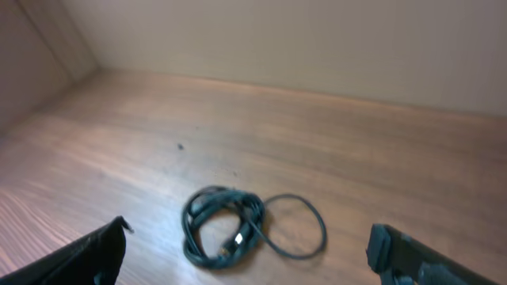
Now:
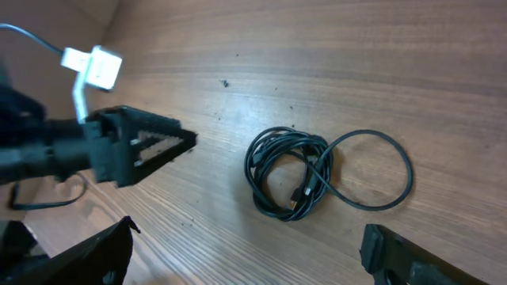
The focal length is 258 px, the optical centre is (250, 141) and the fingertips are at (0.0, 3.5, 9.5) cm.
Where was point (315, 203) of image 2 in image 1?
[245, 252]
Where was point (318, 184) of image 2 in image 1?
[250, 234]
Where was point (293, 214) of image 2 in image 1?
[222, 261]
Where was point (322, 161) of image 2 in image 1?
[256, 214]
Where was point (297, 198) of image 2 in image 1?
[227, 246]
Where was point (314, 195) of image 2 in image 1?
[244, 245]
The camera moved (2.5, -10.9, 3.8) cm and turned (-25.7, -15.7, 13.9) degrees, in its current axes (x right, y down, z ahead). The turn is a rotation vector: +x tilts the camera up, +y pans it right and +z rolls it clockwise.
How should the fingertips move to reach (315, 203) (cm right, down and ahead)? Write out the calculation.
In image 1: (245, 252)
Lens distortion: small
With the camera's turn undone = (245, 252) rotated by (25.7, 15.7, -13.9) degrees = (327, 122)
Parallax in y = 122 - 203 = -81 px
Pixels from centre = 122 - 141 = -19 px
Depth = (focal length · move down - pixels from centre · move ahead) / parallax = (258 · (-10.9) - (-19) · 3.8) / (-81) = (-2812.2 - (-72.2)) / (-81) = -2740 / (-81) = 33.8 cm
Right of the camera = (x - centre x) · depth / focal length = (315 - 250) · 33.8 / 258 = 8.5 cm
Down from the camera = (y - centre y) · depth / focal length = (203 - 141) · 33.8 / 258 = 8.1 cm
Offset = (right, down, depth) - fingertips = (8.5, 8.1, 33.8) - (0.0, 3.5, 9.5) = (8.5, 4.6, 24.3) cm
Would closing now pinch that exact spot? no
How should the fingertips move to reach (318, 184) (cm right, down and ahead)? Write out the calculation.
In image 1: (250, 234)
Lens distortion: small
With the camera's turn undone = (250, 234) rotated by (25.7, 15.7, -13.9) degrees = (330, 105)
Parallax in y = 105 - 184 = -79 px
Pixels from centre = 105 - 141 = -36 px
Depth = (focal length · move down - pixels from centre · move ahead) / parallax = (258 · (-10.9) - (-36) · 3.8) / (-79) = (-2812.2 - (-136.8)) / (-79) = -2675.4 / (-79) = 33.9 cm
Right of the camera = (x - centre x) · depth / focal length = (318 - 250) · 33.9 / 258 = 8.9 cm
Down from the camera = (y - centre y) · depth / focal length = (184 - 141) · 33.9 / 258 = 5.7 cm
Offset = (right, down, depth) - fingertips = (8.9, 5.7, 33.9) - (0.0, 3.5, 9.5) = (8.9, 2.2, 24.4) cm
Would closing now pinch that exact spot? no
